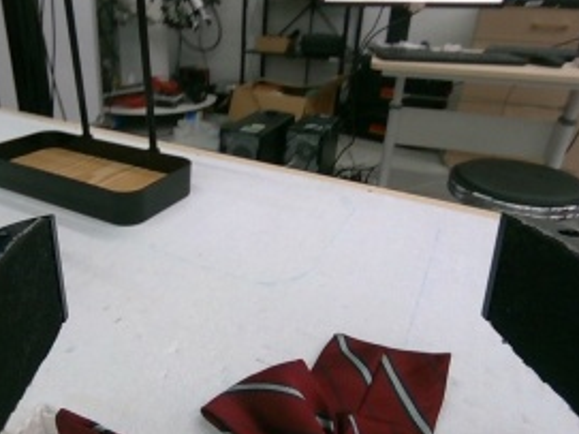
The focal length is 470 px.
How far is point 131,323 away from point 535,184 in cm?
116.0

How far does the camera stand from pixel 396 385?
228 millimetres

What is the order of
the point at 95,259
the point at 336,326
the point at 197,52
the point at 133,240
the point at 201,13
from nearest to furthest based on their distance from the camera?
1. the point at 336,326
2. the point at 95,259
3. the point at 133,240
4. the point at 201,13
5. the point at 197,52

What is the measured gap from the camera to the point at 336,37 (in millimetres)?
2867

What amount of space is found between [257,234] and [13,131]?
0.412m

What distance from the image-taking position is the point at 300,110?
2575mm

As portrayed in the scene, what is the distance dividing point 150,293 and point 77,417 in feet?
0.356

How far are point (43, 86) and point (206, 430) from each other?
149.5cm

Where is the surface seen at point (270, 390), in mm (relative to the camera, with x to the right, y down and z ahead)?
(-9, 76, 205)

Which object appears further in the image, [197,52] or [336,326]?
[197,52]

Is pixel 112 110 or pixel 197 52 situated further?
pixel 197 52

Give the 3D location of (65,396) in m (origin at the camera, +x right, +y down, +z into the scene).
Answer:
(-0.104, 0.084, 0.203)

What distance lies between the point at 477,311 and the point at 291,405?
156 millimetres

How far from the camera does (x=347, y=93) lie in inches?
113.49

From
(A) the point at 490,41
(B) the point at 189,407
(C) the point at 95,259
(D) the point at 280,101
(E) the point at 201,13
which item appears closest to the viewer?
(B) the point at 189,407

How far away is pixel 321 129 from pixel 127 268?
63.16 inches

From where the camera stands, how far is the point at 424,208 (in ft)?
1.443

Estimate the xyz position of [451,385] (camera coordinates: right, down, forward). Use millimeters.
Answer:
(79, 83, 242)

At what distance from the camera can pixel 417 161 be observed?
2694mm

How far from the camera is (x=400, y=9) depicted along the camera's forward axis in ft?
5.651

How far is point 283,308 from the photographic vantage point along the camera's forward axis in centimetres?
28.3

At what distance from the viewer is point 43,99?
140.4 centimetres

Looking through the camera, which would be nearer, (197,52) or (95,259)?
(95,259)
